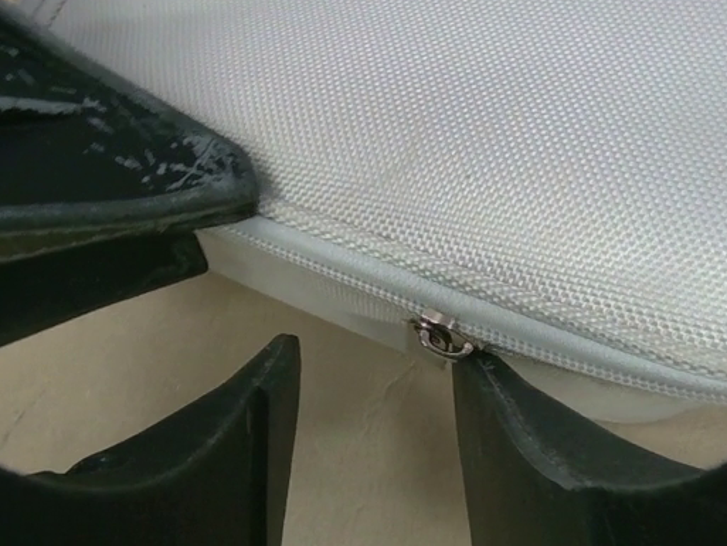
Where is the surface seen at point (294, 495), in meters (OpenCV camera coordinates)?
(-0.023, 0.074, 0.203)

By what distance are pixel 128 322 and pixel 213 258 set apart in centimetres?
8.0

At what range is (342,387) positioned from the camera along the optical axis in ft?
0.692

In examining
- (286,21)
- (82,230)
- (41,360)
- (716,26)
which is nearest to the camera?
(82,230)

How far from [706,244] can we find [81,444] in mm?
209

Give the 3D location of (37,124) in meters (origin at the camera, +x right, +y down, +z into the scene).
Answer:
(-0.056, -0.026, 0.108)

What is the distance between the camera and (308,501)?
0.202 m

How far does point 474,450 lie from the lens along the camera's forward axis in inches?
4.25

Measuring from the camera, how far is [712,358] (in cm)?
10.6

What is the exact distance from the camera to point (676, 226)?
114 mm

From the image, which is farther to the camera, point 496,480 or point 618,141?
point 618,141

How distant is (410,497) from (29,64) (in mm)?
157

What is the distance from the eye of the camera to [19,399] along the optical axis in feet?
0.757

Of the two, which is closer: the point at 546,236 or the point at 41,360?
the point at 546,236

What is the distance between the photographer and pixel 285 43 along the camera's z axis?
0.149 m

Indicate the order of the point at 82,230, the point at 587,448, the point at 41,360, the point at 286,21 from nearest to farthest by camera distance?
the point at 587,448 → the point at 82,230 → the point at 286,21 → the point at 41,360

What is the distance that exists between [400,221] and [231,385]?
0.150ft

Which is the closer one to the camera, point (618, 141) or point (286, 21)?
point (618, 141)

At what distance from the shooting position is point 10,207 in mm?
100

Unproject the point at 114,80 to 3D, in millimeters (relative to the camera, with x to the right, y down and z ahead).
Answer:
(-47, -36, 118)

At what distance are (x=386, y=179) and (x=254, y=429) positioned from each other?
0.196 feet

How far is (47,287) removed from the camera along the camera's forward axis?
0.142m
